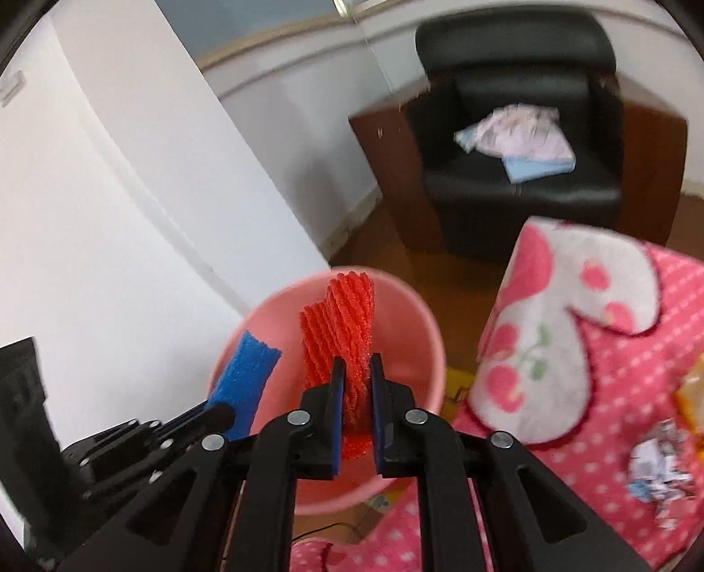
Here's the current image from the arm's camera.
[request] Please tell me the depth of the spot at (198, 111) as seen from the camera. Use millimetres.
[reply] About 528 mm from the camera.
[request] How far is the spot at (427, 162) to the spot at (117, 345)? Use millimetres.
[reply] It comes to 1064 mm.
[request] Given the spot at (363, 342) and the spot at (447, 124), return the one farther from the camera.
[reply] The spot at (447, 124) sits farther back.
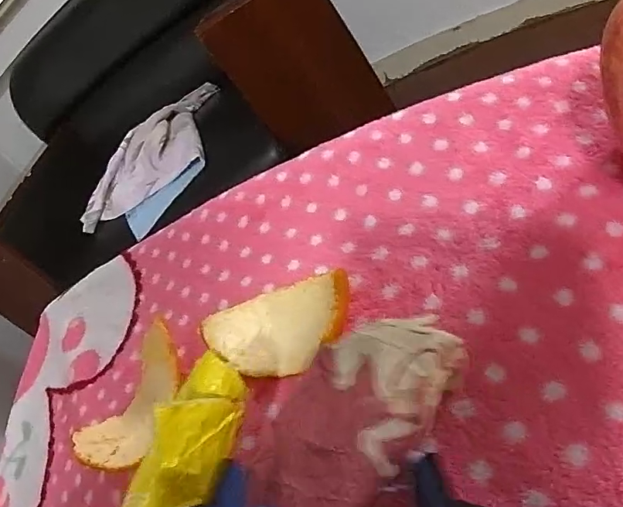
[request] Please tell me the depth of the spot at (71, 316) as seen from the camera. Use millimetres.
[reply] About 327 mm from the camera.
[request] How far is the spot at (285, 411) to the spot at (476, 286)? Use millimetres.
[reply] It comes to 78 mm.
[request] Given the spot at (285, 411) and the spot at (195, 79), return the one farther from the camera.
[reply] The spot at (195, 79) sits farther back.
